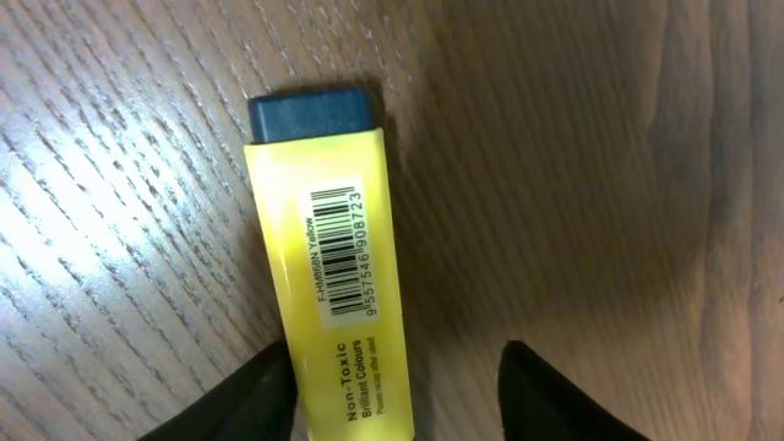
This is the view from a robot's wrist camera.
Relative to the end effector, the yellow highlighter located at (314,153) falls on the left.
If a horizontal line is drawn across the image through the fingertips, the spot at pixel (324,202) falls above it.
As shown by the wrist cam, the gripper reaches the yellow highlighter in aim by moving up.
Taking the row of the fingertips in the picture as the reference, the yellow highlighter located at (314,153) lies above it.
